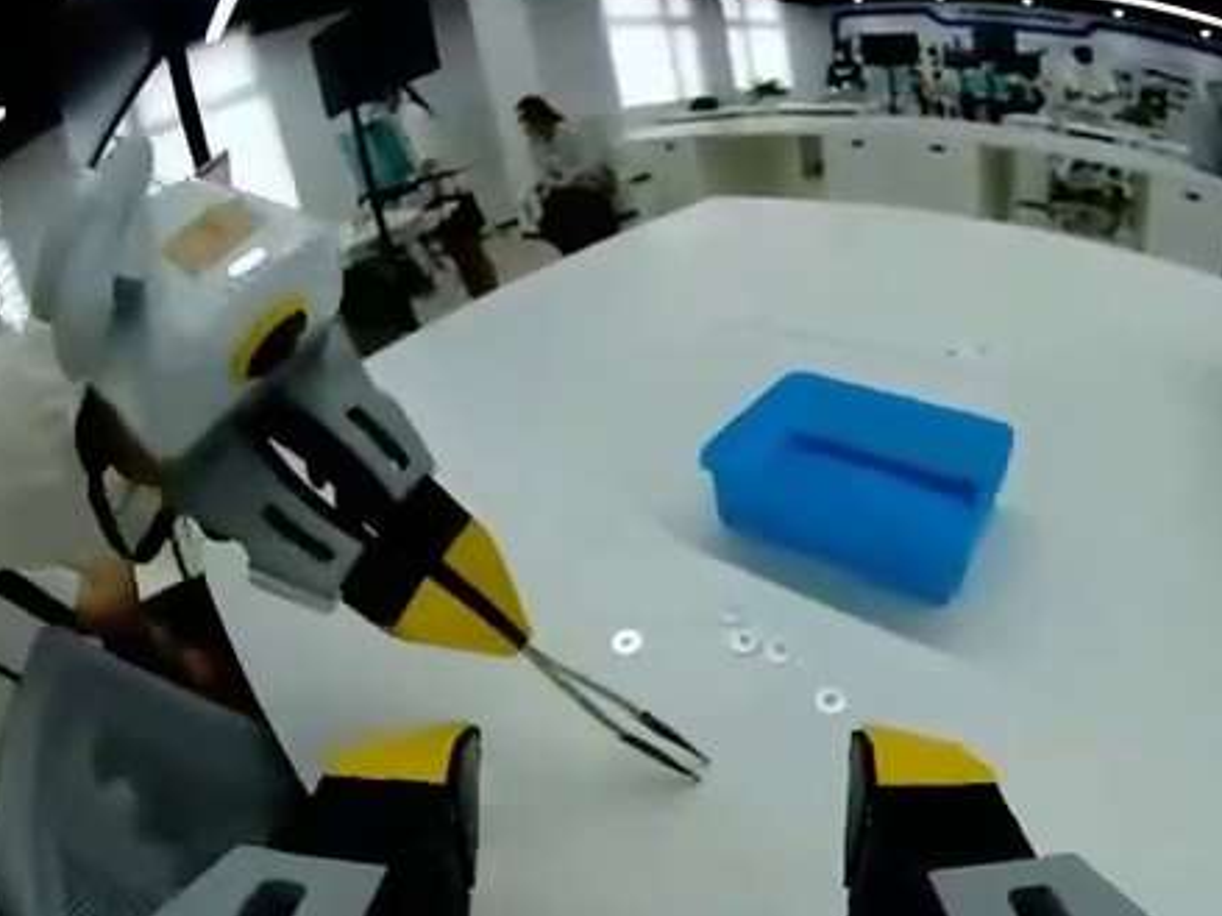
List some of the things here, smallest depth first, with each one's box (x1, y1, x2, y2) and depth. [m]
- blue plastic bin: [701, 373, 1013, 604], 0.356 m
- black monitor: [974, 22, 1016, 64], 3.484 m
- black monitor: [860, 33, 919, 67], 3.979 m

